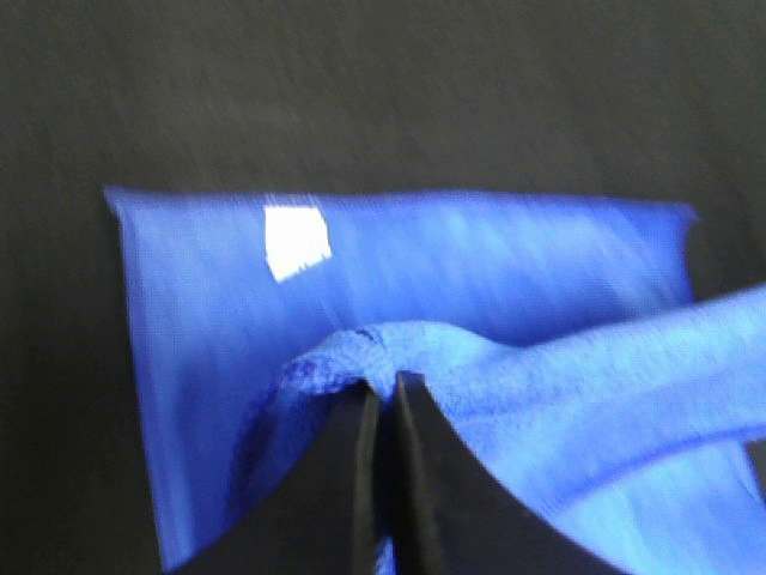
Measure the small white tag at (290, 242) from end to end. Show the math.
Actual span ≈ 2.8 cm
Edge pixels: (265, 243), (328, 242)
Apparent span = sqrt((328 - 265)^2 + (243 - 242)^2) = 63 px
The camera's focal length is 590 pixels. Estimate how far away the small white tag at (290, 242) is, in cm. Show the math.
Distance from the camera = focal length * actual span / apparent span = 590 * 2.8 / 63 = 26.2 cm
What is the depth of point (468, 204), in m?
0.309
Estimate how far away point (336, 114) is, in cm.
29.3
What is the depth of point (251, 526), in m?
0.068
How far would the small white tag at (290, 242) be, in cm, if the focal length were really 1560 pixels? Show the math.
Distance from the camera = focal length * actual span / apparent span = 1560 * 2.8 / 63 = 69.3 cm
